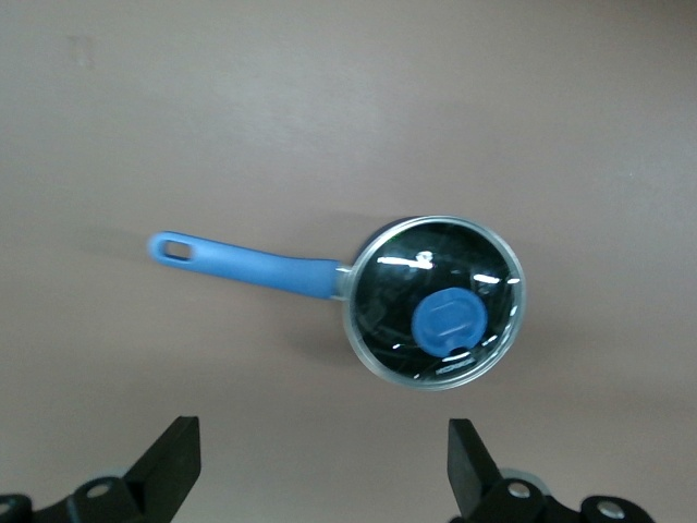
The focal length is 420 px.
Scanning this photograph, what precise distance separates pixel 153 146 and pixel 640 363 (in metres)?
0.62

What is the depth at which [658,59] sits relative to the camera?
0.44 metres

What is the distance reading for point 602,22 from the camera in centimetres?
42.8

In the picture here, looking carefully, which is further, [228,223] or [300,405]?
[300,405]

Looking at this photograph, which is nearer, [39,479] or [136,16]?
[136,16]

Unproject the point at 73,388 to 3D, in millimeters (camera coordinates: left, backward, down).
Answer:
(319, -479, 140)

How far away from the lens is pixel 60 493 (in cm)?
50.0

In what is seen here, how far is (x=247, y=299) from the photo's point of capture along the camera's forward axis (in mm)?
470

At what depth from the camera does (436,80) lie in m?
0.43

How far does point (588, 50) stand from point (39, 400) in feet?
2.34

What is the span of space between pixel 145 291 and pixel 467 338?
342 mm

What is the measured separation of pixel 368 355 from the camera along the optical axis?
16.11 inches

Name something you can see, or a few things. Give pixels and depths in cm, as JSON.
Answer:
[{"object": "knob", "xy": [448, 324], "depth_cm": 35.7}, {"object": "pot", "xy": [377, 350], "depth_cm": 40.9}, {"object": "handle", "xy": [246, 265], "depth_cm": 37.6}]

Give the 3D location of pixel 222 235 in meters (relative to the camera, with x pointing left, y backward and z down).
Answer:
(0.138, -0.452, -0.032)

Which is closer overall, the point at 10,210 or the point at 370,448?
the point at 10,210

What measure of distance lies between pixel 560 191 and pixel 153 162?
43.8 cm

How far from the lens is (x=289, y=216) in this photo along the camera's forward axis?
1.484ft

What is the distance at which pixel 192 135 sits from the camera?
1.400ft
